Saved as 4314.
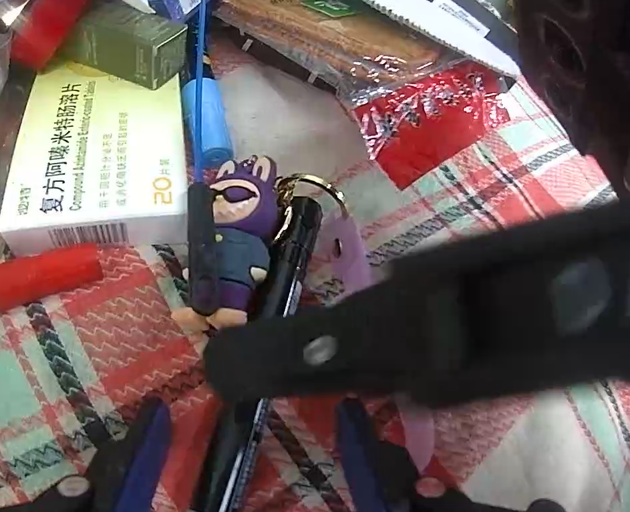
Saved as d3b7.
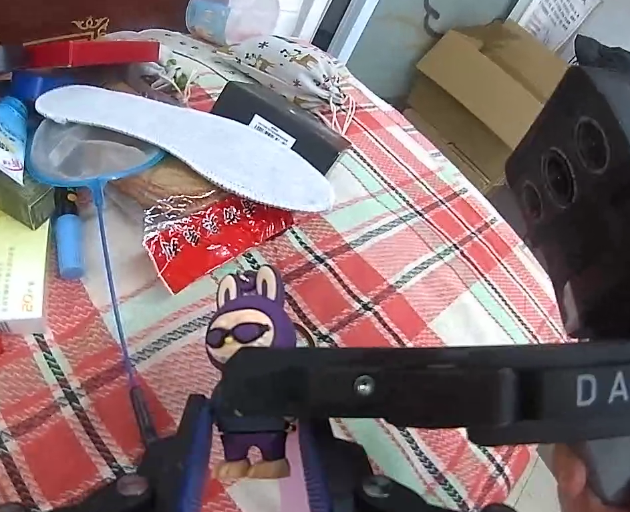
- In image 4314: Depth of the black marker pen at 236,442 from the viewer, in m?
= 0.104
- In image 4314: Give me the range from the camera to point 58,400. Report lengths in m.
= 0.099
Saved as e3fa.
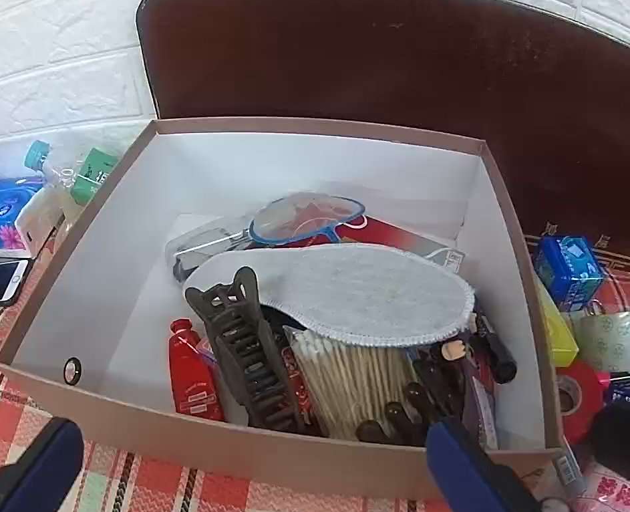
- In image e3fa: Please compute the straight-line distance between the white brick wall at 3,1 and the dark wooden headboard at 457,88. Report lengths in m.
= 0.436
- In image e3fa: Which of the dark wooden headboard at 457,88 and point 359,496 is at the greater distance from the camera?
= dark wooden headboard at 457,88
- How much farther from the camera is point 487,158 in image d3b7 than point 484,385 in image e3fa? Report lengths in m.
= 0.781
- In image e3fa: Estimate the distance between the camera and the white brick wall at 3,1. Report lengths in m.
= 0.258
